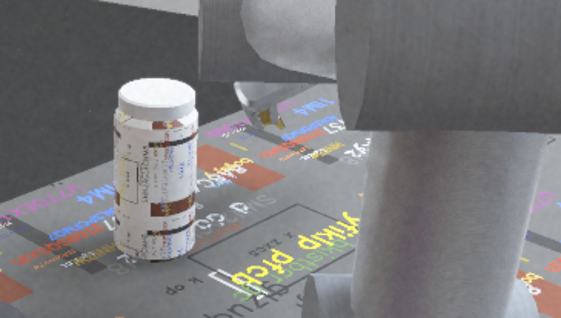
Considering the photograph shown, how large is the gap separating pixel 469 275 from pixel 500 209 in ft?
0.134

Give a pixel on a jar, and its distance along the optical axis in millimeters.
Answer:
[156,169], 1005 millimeters

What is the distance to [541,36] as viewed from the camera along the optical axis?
523mm

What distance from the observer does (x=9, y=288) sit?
0.994m

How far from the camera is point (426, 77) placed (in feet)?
1.729

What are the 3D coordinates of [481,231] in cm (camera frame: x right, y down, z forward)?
(9.4, 3.4, 59.7)

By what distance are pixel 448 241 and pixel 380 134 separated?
0.196 ft

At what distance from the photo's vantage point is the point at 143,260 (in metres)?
1.044

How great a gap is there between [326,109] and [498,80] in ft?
2.801

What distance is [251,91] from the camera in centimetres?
103.7

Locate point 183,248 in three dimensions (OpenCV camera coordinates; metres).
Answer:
(-0.082, 0.075, 1.049)

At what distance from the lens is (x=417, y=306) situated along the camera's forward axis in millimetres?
628

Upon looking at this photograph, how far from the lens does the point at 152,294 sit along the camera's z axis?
100.0cm

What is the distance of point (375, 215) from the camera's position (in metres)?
0.619
